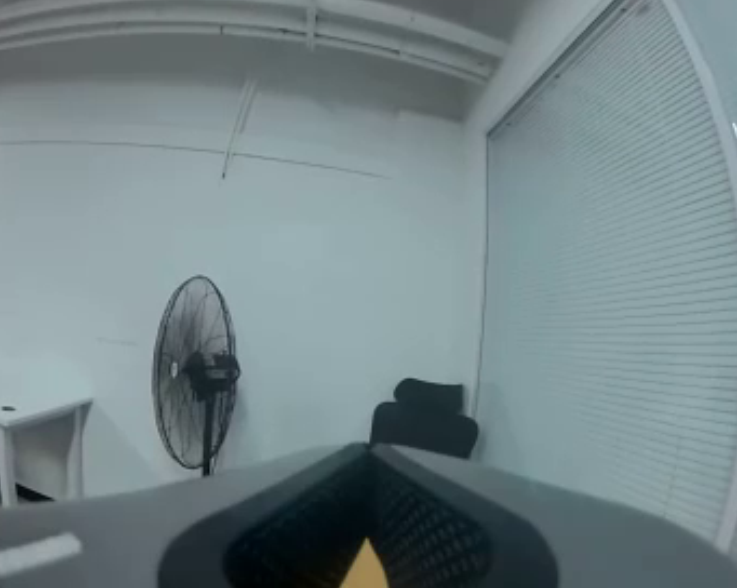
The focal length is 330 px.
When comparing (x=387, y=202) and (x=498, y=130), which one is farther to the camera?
(x=387, y=202)

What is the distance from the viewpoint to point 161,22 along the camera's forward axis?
1.272m

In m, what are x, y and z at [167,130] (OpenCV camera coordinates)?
(-1.172, -0.949, 1.605)

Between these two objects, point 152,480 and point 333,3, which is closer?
point 333,3

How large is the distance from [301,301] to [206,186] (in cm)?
82.0

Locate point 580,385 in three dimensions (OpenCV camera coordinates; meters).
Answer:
(0.635, 0.278, 0.864)

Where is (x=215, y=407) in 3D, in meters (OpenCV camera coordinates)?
(-0.668, 0.497, 1.309)

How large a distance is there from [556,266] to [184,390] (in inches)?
63.30

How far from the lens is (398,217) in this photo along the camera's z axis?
1.764 metres

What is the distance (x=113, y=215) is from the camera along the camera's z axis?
151.1 cm

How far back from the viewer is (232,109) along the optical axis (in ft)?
5.520

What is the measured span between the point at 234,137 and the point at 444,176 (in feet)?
4.050

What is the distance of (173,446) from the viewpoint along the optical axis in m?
1.302

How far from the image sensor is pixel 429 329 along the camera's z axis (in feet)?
5.638

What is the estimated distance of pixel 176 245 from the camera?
1557mm

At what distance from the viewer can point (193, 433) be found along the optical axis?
1328 mm

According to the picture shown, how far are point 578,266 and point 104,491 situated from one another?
7.985ft

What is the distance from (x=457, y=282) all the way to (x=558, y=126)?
0.933 m

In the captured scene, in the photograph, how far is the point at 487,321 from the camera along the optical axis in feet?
4.771

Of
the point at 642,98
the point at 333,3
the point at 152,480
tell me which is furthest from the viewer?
the point at 152,480

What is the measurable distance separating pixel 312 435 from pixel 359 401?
300mm

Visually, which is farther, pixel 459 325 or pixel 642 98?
pixel 459 325

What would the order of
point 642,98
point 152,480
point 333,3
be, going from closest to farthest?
point 642,98, point 333,3, point 152,480
